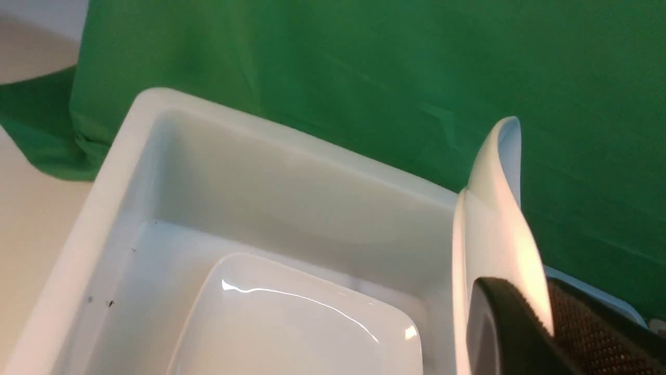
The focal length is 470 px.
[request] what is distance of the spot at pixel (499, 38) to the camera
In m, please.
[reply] approx. 0.361 metres
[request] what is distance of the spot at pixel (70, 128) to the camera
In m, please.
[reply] approx. 0.497 metres
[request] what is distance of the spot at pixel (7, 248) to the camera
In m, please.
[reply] approx. 0.408 metres
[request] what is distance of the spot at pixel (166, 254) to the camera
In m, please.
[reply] approx. 0.459 metres
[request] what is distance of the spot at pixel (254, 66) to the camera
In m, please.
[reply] approx. 0.401 metres
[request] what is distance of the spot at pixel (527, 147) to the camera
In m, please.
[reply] approx. 0.440 metres
